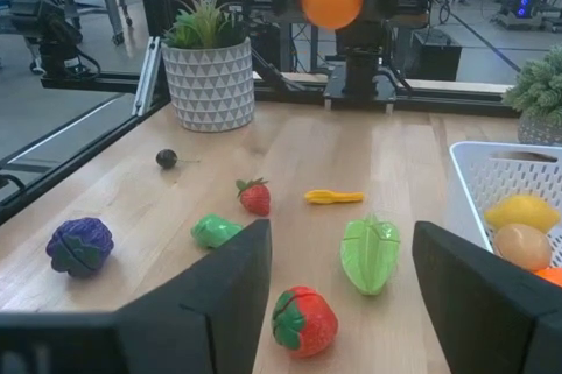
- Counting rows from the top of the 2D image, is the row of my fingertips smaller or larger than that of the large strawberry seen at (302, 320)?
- smaller
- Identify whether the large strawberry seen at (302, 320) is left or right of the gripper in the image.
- left
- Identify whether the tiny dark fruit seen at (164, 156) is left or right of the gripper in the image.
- left
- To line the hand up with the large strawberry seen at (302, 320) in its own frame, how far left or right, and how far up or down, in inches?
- 0.5 in left; 4.5 in down
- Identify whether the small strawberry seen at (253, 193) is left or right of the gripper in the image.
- left
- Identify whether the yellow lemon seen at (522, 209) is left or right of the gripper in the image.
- right
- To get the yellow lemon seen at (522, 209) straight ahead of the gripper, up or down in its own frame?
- down
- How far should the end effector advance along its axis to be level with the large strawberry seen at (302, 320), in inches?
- 4.2 in
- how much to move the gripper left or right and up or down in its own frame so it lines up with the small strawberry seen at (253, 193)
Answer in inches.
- 2.5 in left; 3.7 in down
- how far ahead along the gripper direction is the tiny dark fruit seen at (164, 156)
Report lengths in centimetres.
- 36.7 cm
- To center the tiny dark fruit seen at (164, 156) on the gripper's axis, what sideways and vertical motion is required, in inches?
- 7.4 in left; 3.1 in down
